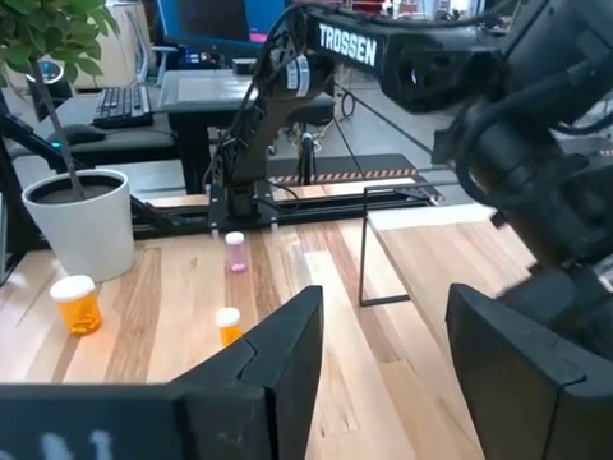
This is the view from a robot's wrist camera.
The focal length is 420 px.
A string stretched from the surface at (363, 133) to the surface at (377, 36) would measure 4.17 meters.
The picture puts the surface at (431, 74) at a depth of 0.27 meters.
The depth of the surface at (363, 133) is 4.36 meters.
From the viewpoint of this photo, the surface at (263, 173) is 0.73 meters away.
